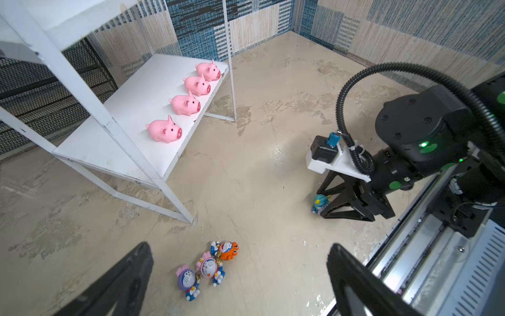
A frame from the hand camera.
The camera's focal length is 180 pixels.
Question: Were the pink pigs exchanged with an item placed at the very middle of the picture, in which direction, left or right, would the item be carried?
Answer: Left

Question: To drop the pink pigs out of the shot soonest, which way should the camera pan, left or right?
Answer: Right

